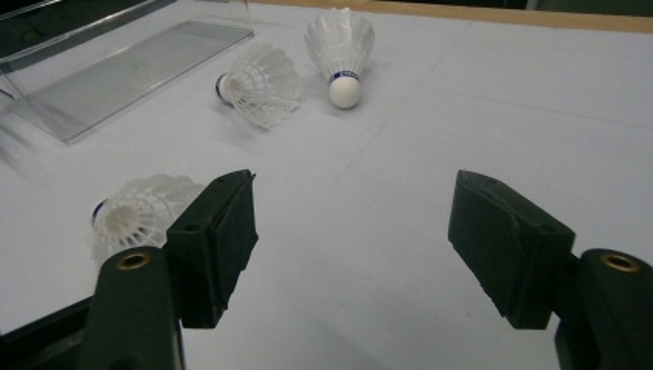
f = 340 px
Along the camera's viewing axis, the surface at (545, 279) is 2.7in out.
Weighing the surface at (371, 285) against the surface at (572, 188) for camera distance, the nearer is the surface at (371, 285).
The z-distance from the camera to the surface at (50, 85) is 15.5in.
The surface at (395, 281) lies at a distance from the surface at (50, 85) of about 18.1in.
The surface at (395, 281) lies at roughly 6.4in from the camera.
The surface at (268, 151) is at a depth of 9.7in.
